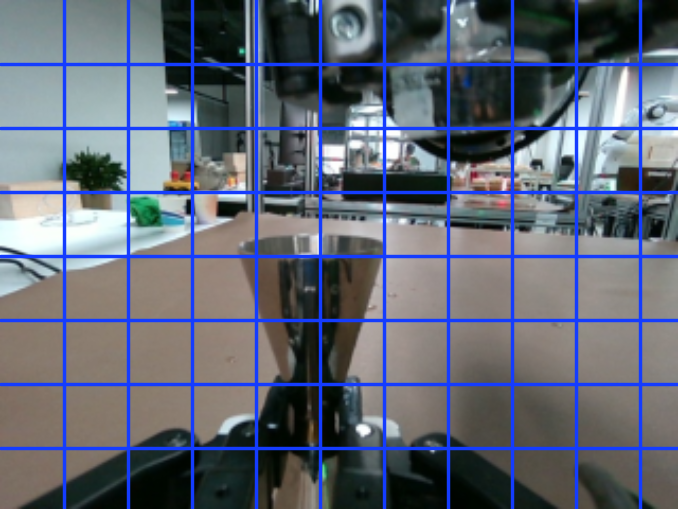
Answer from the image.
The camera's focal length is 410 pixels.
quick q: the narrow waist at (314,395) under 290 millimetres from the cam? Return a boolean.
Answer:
True
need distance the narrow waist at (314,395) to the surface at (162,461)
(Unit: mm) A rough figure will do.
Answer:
43 millimetres.
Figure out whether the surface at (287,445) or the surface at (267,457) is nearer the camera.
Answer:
The surface at (267,457).
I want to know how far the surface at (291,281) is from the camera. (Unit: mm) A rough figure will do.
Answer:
106 millimetres.
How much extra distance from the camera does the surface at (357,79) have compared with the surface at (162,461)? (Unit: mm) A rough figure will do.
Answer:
91 millimetres.
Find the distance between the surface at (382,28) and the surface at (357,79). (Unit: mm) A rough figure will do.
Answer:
26 millimetres.
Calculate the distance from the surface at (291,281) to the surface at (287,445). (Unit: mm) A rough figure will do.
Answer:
66 millimetres.
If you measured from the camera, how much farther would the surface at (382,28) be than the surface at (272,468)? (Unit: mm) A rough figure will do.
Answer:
49 millimetres.
